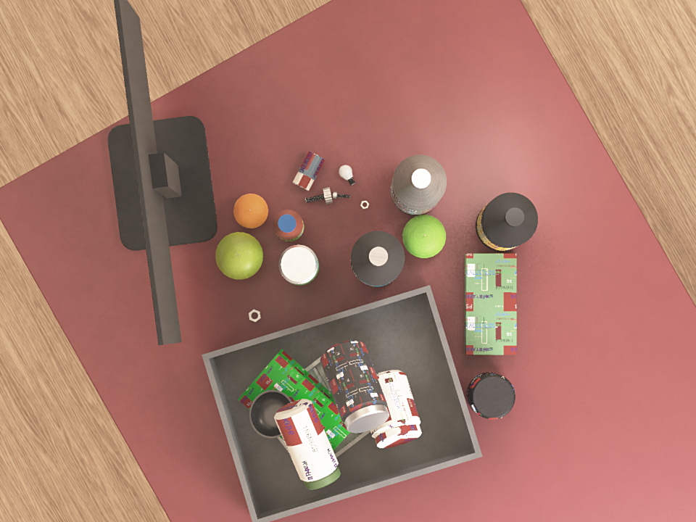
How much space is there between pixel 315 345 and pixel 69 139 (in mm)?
1048

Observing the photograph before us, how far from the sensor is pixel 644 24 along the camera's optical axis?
14.526ft

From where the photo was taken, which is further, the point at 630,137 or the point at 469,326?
the point at 630,137

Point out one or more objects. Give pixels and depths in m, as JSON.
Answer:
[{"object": "bulb", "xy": [346, 174], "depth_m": 3.606}, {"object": "jar", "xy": [491, 395], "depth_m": 3.498}]

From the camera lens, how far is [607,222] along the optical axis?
11.890 ft

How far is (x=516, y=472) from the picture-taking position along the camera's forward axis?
11.850 feet

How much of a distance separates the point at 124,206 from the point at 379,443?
0.606 m

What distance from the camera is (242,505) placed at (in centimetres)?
361.1

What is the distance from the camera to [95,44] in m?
4.428

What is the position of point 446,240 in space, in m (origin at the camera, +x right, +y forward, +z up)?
(0.172, 3.623, 0.036)

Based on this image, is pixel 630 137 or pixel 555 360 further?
pixel 630 137

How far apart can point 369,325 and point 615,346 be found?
16.83 inches

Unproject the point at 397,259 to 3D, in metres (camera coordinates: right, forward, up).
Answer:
(0.080, 3.367, 0.002)

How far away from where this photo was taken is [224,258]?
3.554 meters

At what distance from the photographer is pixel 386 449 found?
3610 mm

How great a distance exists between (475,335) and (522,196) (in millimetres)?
309

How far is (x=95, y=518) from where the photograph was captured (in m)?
4.399
